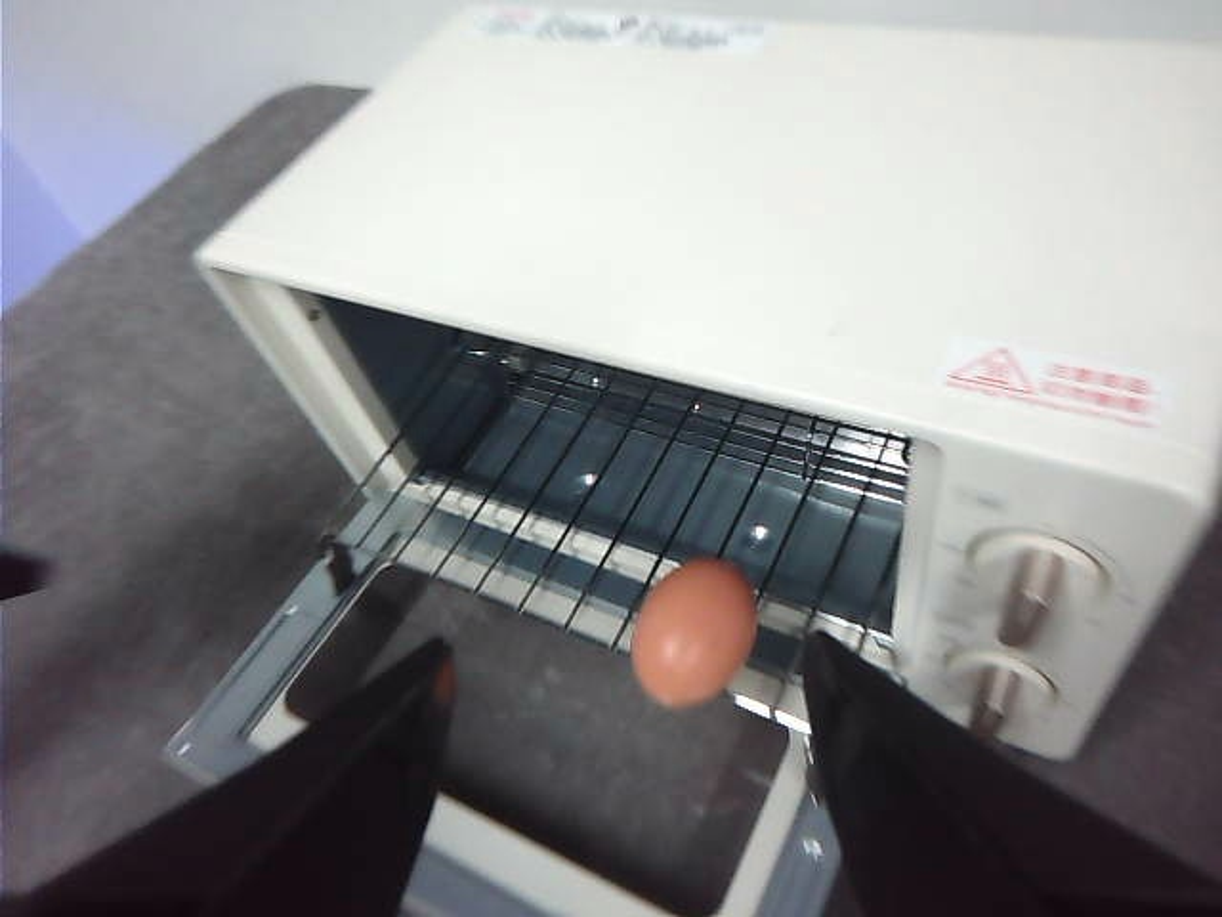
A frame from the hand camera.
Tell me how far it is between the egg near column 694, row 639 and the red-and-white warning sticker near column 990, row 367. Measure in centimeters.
roughly 14.8 cm
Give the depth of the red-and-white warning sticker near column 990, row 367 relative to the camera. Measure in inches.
roughly 9.3 in
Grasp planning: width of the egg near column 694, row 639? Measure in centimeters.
roughly 5.8 cm
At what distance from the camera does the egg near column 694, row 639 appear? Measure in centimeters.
roughly 32.4 cm
